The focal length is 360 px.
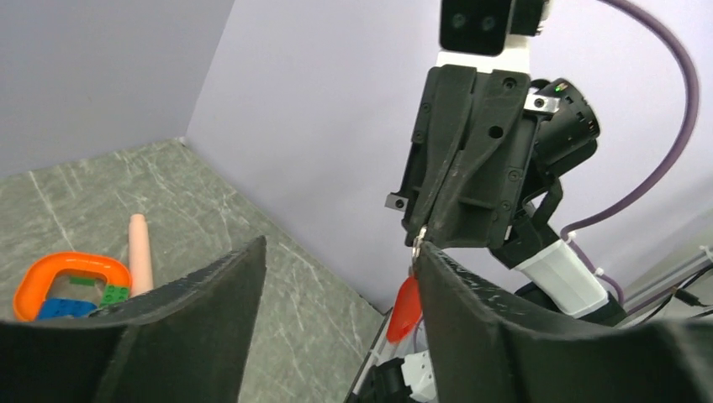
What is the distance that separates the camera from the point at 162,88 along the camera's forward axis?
789 mm

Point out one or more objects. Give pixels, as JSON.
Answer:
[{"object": "small metal keyring", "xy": [417, 242]}]

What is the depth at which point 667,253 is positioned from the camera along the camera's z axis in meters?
0.692

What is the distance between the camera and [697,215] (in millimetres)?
655

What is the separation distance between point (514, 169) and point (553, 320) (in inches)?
6.20

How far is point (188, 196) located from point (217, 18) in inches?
15.60

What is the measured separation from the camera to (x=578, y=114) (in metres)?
0.270

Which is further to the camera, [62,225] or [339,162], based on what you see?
[339,162]

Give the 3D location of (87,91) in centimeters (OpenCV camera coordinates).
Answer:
(-48.3, -20.2, 64.6)

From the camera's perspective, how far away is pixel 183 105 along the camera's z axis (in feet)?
2.893

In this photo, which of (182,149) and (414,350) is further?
(182,149)

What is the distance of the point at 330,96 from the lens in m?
0.786

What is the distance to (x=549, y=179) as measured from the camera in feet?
0.989

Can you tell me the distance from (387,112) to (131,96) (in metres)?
0.524

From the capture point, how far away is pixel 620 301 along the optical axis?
70.5 centimetres

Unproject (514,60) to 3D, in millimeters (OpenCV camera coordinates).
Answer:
(100, -90, 225)

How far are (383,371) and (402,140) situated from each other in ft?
1.462

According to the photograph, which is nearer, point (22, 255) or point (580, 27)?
point (22, 255)
